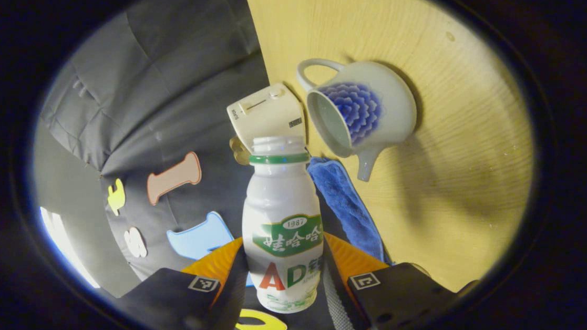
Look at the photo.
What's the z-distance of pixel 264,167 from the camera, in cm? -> about 9.3 centimeters
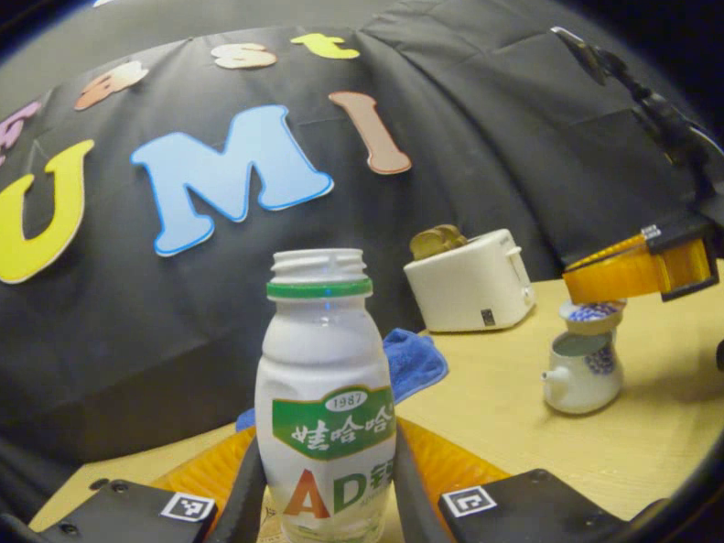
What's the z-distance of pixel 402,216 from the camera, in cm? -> about 64.4 centimeters
